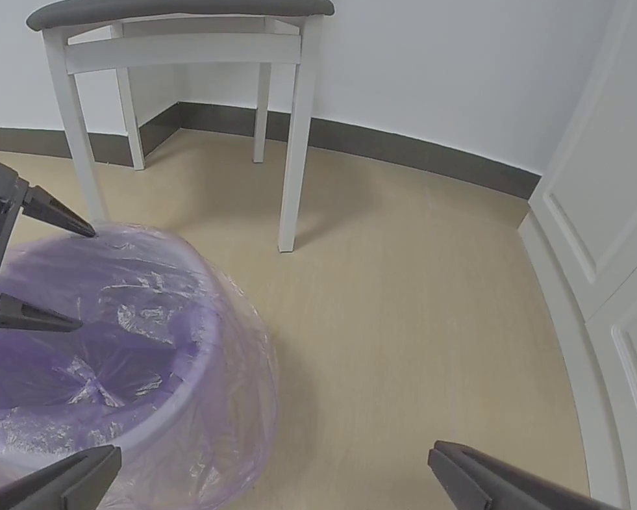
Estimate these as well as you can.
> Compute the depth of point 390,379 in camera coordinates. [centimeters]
48.9 cm.
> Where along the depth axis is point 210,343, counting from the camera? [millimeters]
222 mm.
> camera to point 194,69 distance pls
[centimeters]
91.0 cm.
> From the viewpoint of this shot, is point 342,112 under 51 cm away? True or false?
False.
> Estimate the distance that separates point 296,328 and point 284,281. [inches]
4.0 in.
